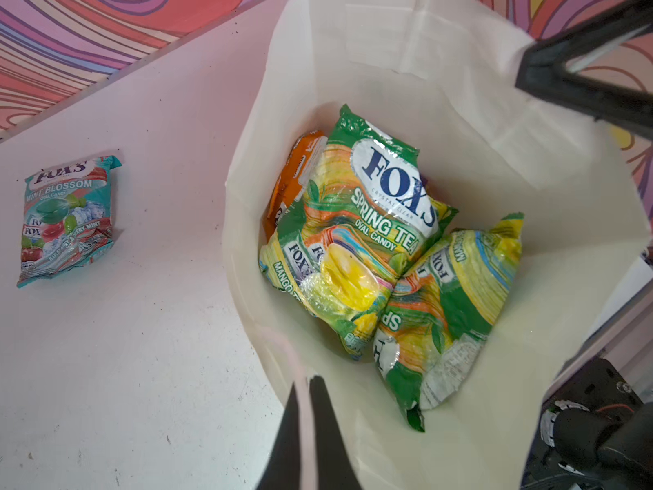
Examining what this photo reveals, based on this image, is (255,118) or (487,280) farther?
(487,280)

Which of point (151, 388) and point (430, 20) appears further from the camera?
point (151, 388)

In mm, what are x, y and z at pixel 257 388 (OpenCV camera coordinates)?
(-89, 169, 343)

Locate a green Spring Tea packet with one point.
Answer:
[367,228]

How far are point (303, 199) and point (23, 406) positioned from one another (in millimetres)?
437

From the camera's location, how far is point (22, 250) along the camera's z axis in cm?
32.7

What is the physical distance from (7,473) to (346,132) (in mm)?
521

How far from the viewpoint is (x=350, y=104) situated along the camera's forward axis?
214 mm

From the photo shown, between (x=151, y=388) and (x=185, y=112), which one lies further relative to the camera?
(x=185, y=112)

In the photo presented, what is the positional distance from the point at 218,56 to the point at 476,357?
530 millimetres

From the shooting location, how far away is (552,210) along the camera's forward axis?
16.9 centimetres

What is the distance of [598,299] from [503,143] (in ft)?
0.28

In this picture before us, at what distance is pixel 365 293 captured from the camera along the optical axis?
19.1 centimetres

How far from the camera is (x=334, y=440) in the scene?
6.8 cm

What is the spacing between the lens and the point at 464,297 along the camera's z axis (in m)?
0.18

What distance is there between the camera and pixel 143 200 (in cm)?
37.9

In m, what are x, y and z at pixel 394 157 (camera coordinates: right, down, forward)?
(0.046, -0.057, 0.194)

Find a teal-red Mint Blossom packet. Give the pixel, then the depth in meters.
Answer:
(65,220), 0.325 meters

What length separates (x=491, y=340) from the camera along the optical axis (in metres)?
0.18
